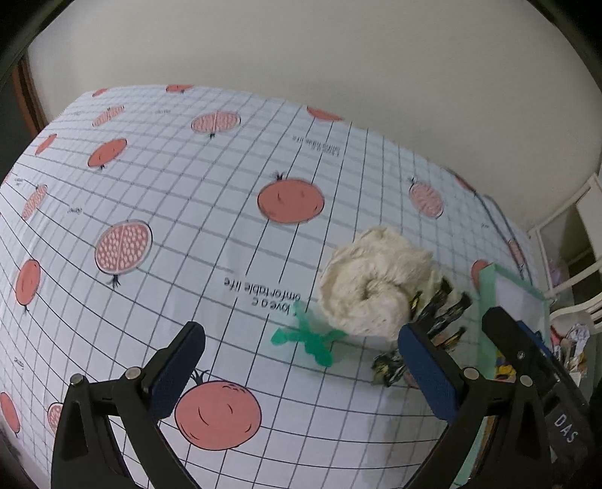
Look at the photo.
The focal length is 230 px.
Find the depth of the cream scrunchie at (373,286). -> 0.192 meters.
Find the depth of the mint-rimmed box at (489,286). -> 0.229 meters.
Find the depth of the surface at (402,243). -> 0.189 meters.
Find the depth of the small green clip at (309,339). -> 0.176 meters.
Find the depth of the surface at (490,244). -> 0.297 meters.
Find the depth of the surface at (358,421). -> 0.161 meters.
